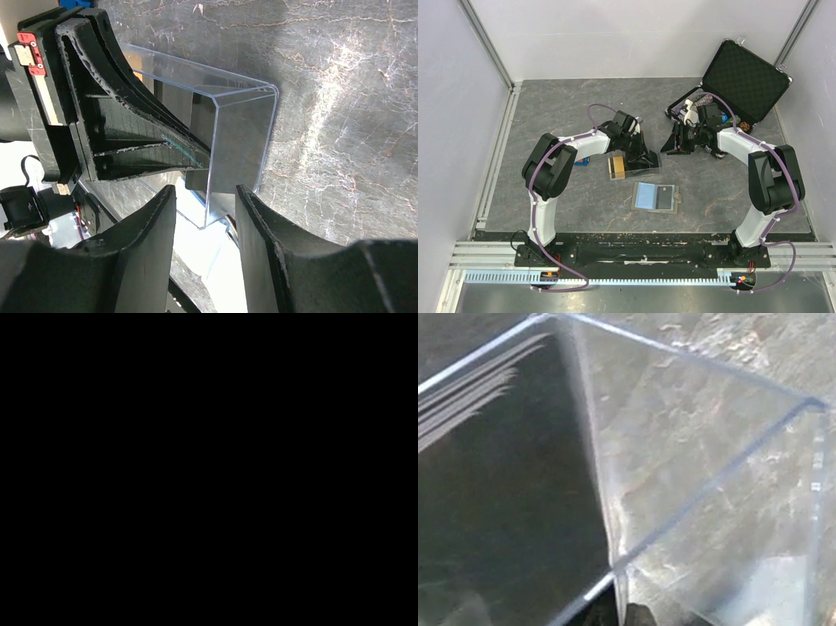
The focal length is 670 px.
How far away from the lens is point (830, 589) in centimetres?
34.0

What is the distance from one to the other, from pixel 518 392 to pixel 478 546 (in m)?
0.037

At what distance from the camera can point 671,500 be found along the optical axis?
203mm

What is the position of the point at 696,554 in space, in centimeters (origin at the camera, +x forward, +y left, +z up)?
(22.7, -2.4, -2.9)

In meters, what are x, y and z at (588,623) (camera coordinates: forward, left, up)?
(0.128, 0.008, -0.030)

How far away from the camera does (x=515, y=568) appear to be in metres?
0.165

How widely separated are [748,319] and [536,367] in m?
0.075

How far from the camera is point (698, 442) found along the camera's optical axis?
0.655 ft

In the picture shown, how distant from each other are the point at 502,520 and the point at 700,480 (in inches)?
3.01

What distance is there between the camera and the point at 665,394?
0.180 meters

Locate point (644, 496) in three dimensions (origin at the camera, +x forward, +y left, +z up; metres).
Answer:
(0.192, -0.005, -0.008)

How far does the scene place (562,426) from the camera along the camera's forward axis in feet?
0.516

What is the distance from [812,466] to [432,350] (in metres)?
0.172

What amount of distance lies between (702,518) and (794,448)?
50 millimetres

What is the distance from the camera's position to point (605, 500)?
0.180m

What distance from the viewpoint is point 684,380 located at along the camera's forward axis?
183 mm

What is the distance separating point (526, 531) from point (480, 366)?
4.5 centimetres

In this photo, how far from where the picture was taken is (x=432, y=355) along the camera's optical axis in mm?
127
